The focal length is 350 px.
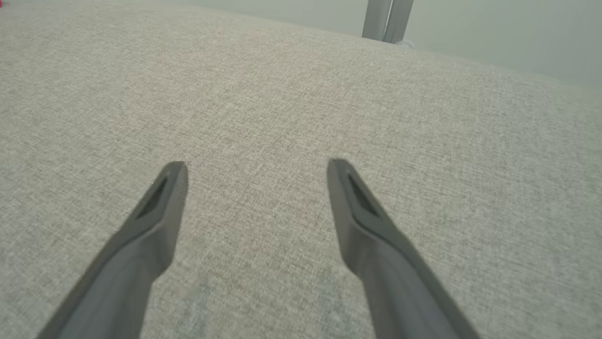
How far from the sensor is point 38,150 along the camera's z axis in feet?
0.570

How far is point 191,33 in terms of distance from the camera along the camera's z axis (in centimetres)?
30.5

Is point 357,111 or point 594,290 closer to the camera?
point 594,290

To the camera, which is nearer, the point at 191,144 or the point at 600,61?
the point at 191,144

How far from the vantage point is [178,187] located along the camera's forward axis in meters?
0.093

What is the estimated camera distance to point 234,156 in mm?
183

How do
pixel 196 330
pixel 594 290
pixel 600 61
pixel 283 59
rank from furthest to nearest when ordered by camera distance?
pixel 600 61, pixel 283 59, pixel 594 290, pixel 196 330

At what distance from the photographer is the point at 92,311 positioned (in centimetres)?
5.8

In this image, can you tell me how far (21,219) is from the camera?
14.4cm

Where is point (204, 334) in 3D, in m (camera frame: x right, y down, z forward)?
(-0.033, 0.056, 0.120)

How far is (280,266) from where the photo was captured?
141mm

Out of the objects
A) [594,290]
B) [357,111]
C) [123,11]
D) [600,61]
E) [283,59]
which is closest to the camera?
[594,290]

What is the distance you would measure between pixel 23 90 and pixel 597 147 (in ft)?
1.199

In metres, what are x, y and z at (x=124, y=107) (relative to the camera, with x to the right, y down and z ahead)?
(-0.112, -0.039, 0.208)

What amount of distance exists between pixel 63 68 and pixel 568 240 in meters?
0.321

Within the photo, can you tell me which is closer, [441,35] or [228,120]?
[228,120]

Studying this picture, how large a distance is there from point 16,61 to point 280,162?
24.3 centimetres

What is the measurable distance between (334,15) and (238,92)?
47.7cm

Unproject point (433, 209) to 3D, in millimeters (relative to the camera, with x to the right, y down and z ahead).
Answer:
(58, 17, 170)

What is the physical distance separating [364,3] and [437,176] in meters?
0.511

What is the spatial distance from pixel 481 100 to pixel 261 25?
0.206 m

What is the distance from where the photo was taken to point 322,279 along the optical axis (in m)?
0.139

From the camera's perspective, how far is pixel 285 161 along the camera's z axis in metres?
0.183
